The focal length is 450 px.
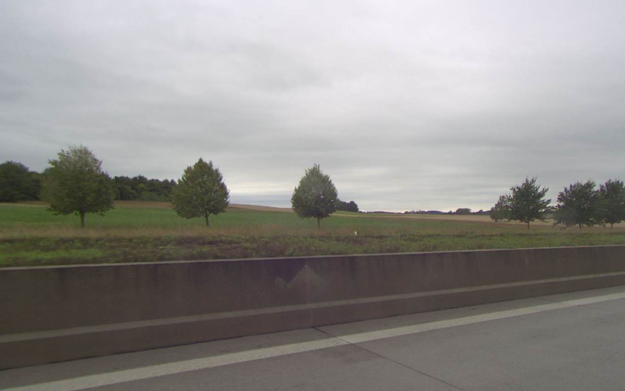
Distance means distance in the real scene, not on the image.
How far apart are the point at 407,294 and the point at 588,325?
248 centimetres

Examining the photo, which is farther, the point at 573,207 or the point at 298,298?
the point at 573,207

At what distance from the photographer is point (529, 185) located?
63.3m

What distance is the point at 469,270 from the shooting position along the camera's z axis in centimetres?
782

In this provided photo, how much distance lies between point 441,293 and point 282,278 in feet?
9.65

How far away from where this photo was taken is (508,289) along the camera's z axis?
8314 mm

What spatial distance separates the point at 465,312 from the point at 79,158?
109 feet

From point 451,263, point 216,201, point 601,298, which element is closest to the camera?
point 451,263

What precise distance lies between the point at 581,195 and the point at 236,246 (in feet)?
253

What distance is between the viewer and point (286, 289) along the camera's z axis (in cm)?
593

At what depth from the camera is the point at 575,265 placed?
972cm

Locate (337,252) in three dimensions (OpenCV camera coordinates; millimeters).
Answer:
(357, 806, 6571)

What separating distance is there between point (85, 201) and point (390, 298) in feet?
105

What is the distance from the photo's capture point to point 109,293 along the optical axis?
480cm

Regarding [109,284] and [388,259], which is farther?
[388,259]

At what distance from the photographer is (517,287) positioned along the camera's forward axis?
27.6 feet

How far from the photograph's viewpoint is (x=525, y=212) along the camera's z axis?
62.6 meters

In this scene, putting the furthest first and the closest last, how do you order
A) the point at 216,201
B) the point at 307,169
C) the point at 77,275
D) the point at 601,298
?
the point at 307,169 > the point at 216,201 > the point at 601,298 > the point at 77,275

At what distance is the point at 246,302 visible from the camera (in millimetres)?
5564

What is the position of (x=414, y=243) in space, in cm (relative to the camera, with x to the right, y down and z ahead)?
(195, 88, 864)

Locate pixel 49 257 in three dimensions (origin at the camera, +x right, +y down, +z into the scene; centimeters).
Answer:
(-284, 64, 484)

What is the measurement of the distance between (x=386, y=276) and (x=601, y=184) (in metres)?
84.4

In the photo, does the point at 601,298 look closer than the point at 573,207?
Yes
